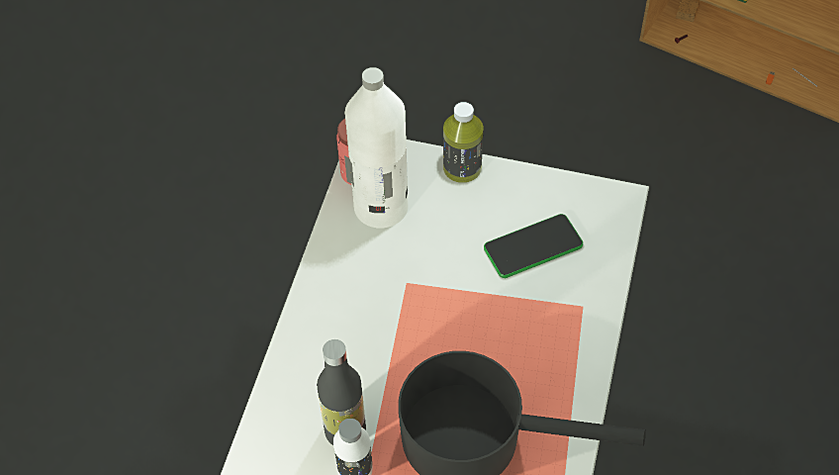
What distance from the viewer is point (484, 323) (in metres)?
1.896

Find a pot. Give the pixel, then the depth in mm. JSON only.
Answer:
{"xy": [476, 417], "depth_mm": 1801}

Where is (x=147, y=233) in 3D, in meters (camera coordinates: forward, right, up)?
(3.059, -0.663, 0.011)

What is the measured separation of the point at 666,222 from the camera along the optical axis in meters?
3.056

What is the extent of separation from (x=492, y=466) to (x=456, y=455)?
0.077 meters

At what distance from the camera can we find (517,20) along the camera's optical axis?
11.328 feet

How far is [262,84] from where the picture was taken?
10.926 feet

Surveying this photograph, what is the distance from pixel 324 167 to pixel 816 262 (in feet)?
4.017

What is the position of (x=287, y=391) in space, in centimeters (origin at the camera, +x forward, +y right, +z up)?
(183.4, -19.3, -22.5)

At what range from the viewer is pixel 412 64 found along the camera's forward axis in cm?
336.4

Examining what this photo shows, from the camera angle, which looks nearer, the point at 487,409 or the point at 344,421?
the point at 344,421

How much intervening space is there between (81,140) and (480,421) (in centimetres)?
179.9

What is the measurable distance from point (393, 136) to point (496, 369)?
1.213 feet

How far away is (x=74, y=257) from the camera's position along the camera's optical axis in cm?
302.0

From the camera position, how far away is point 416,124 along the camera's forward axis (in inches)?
127.75

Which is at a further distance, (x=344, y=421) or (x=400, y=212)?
(x=400, y=212)

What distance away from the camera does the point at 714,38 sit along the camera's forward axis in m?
3.394

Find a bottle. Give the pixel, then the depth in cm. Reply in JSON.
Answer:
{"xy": [352, 449], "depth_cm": 166.9}
